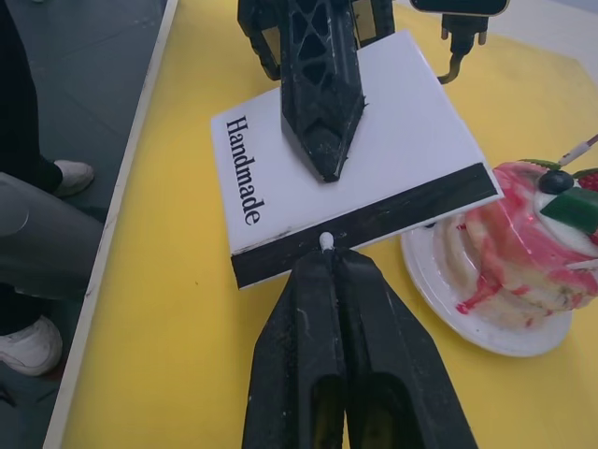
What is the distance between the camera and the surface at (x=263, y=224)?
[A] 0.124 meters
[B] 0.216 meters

A

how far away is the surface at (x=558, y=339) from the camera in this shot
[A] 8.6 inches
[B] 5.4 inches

A

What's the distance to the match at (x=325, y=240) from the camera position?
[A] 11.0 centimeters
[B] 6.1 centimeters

A

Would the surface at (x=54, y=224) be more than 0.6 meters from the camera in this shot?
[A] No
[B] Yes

A

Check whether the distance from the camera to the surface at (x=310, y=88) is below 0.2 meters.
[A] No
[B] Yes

B

